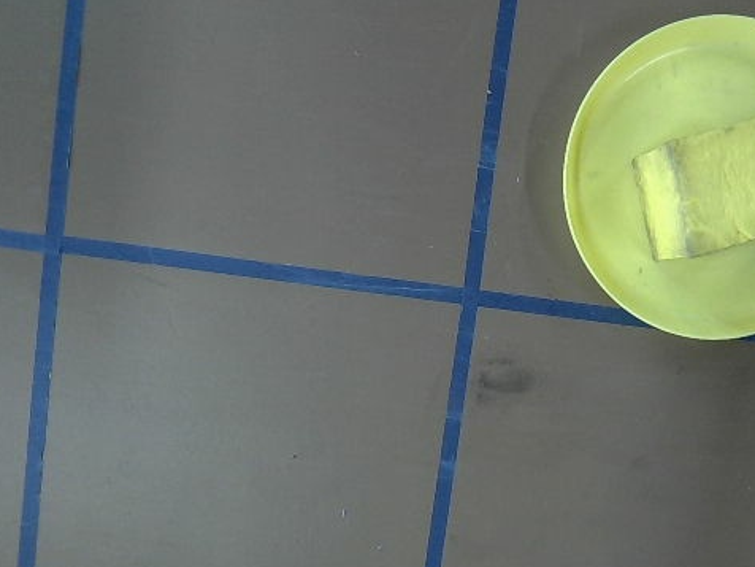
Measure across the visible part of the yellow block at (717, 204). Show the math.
Actual span ≈ 5.9 cm
Opposite edges: (698, 134), (729, 244)
Span in pixels = √((729 − 698)² + (244 − 134)²) = 114 px
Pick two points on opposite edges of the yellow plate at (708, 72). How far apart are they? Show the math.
Actual span ≈ 18.3 cm
Opposite edges: (718, 15), (718, 337)
Span in pixels = 337 − 15 = 322 px
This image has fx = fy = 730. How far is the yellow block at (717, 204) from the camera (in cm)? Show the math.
Distance from the camera = focal length × actual span / span in pixels = 730 × 5.9 / 114 = 37.8 cm
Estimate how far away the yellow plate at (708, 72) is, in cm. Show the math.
Distance from the camera = focal length × actual span / span in pixels = 730 × 18.3 / 322 = 41.5 cm
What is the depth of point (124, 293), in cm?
42.6
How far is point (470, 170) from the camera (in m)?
0.431
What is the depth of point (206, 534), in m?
0.445
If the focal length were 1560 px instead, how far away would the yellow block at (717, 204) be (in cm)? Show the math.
Distance from the camera = focal length × actual span / span in pixels = 1560 × 5.9 / 114 = 80.7 cm
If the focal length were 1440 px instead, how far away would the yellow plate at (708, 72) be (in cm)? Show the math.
Distance from the camera = focal length × actual span / span in pixels = 1440 × 18.3 / 322 = 81.8 cm
